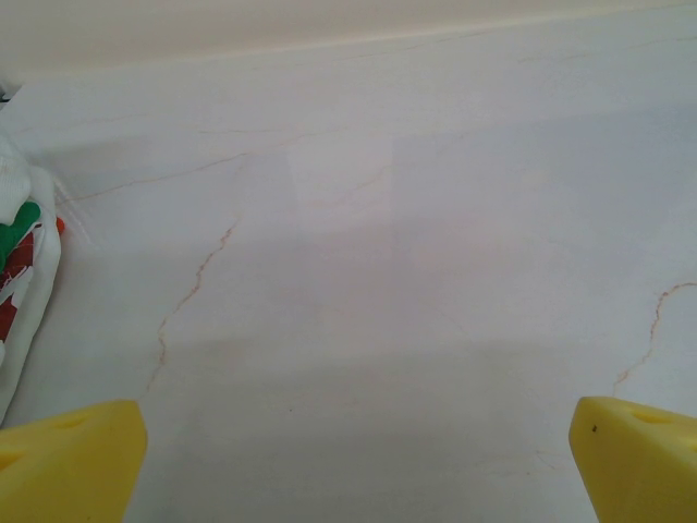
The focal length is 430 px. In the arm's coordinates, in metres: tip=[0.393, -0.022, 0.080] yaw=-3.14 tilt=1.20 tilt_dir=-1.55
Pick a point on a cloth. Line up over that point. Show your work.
Cloth: pixel (13, 233)
Spot straight below the gripper: (367, 500)
Error right in the image: about -0.146 m
Error up in the image: about 0.094 m
Image right, in the arm's axes = (cos(yaw), sin(yaw)) = (cos(-3.14), sin(-3.14)) = (-1.000, -0.002)
Image up, in the arm's axes = (-sin(yaw), cos(yaw)) = (0.002, -1.000)
Move = error right * image right + error up * image up = -0.146 * (-1.000, -0.002) + 0.094 * (0.002, -1.000) = (0.146, -0.094) m
Target = tip + move = (0.393, -0.022) + (0.146, -0.094) = (0.539, -0.116) m
Distance to move = sqrt(0.146^2 + (-0.094)^2) = 0.174 m
Lined up to begin with (within 0.02 m)? 0.174 >= 0.02, so no
